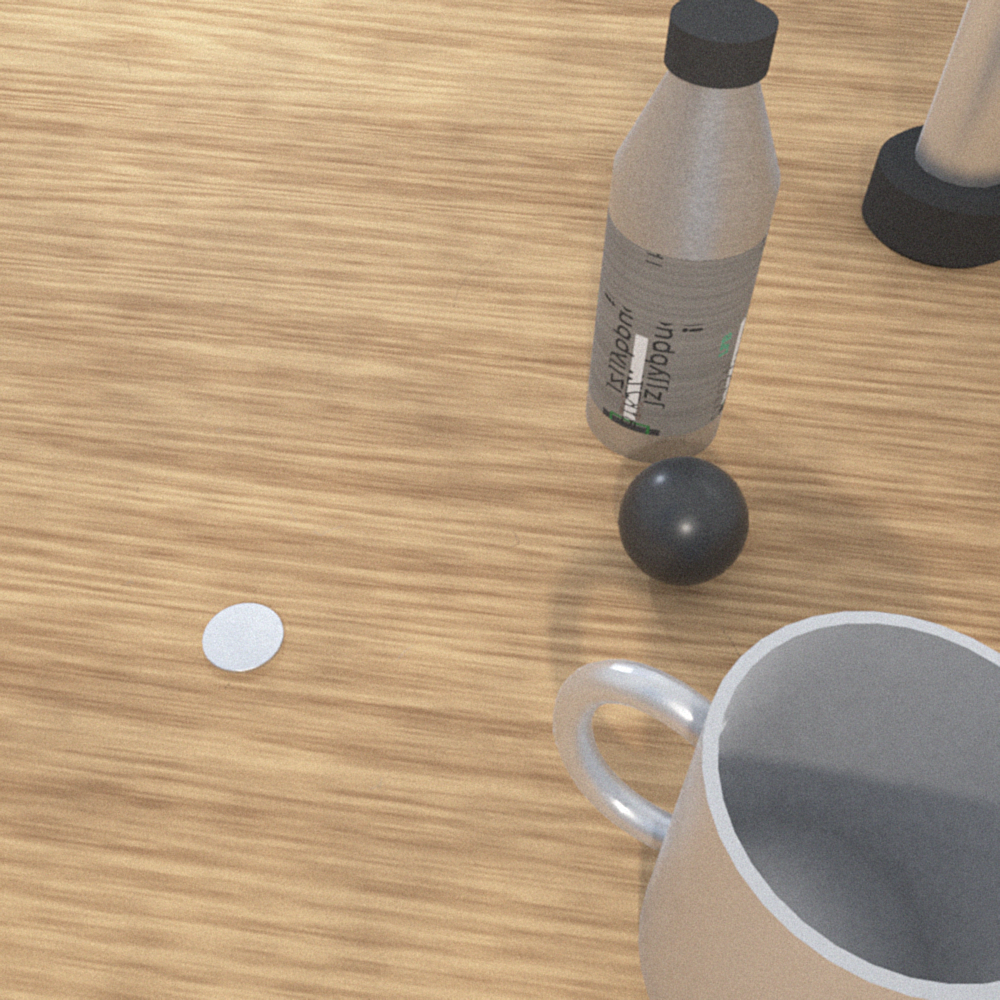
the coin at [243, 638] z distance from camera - 0.333 m.
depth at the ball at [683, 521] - 0.322 m.
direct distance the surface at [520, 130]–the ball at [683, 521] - 0.299 m.
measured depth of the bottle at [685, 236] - 0.312 m.
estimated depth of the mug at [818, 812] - 0.288 m.
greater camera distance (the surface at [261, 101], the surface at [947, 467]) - The surface at [261, 101].
